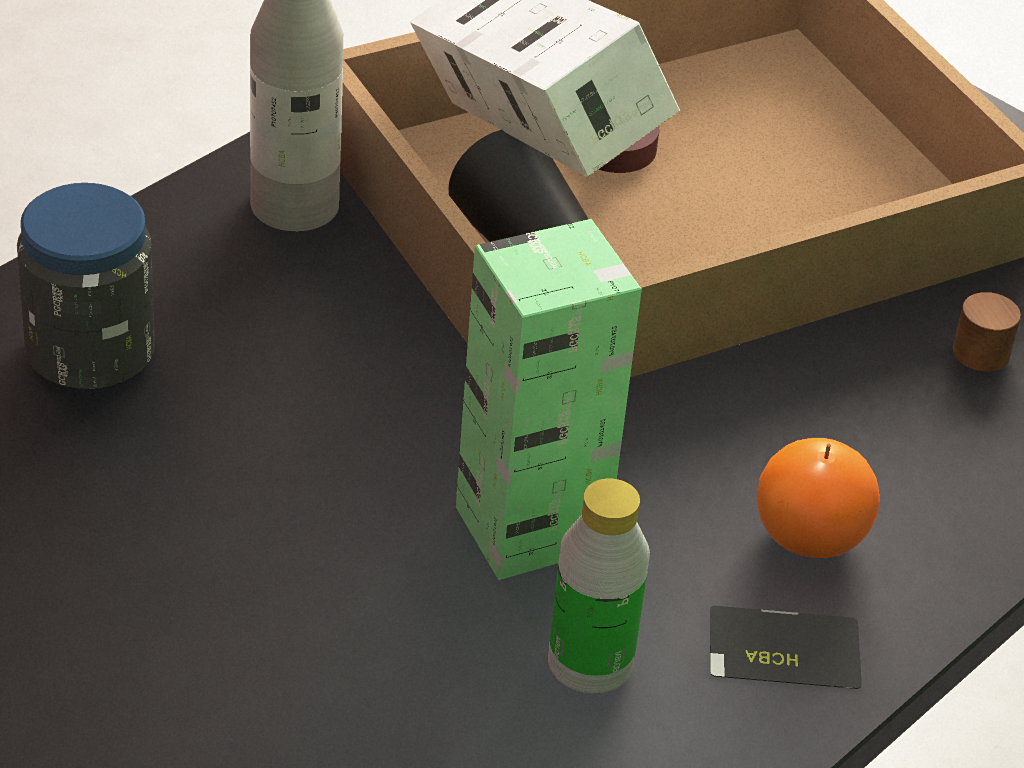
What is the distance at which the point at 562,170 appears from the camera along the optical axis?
5.857ft

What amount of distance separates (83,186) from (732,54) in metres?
0.55

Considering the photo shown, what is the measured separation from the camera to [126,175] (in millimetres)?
2815

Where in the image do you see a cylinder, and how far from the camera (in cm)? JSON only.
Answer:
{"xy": [986, 331], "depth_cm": 164.0}

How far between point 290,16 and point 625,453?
346 millimetres

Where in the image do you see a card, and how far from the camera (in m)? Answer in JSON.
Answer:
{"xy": [784, 647], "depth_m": 1.471}

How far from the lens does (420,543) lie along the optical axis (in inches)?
59.62

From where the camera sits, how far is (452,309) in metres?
1.66

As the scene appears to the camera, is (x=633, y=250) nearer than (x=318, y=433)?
No

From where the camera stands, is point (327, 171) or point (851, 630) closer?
point (851, 630)

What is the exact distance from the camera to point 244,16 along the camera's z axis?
305.4 centimetres

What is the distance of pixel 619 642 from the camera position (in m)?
1.41

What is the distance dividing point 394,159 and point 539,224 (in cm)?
10.9

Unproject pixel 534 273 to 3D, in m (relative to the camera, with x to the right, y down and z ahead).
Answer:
(0.012, -0.060, 1.387)

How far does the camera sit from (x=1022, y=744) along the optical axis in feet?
7.54

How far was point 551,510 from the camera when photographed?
1.47m

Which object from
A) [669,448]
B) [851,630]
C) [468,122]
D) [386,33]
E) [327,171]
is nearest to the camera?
[851,630]

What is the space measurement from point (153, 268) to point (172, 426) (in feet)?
0.50

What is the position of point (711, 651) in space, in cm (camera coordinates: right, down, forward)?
(11.4, 15.2, 146.5)
